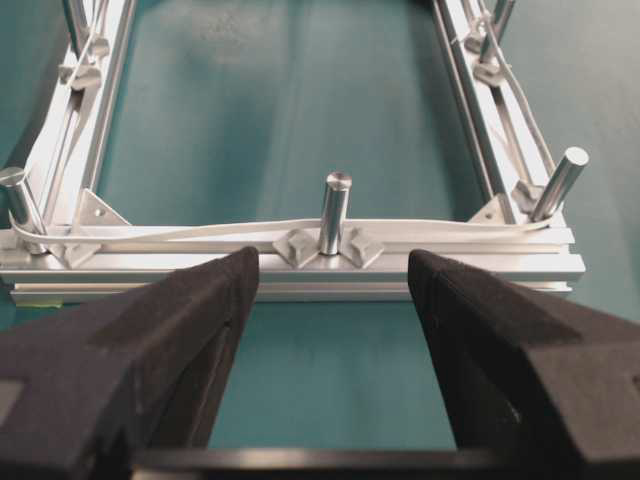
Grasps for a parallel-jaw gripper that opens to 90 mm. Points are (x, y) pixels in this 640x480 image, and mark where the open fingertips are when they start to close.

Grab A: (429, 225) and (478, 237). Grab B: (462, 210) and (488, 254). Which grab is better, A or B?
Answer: B

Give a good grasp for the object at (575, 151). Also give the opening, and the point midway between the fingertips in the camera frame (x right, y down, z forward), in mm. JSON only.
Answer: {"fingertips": [[446, 212], [462, 250]], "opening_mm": 28, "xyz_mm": [81, -3, 353]}

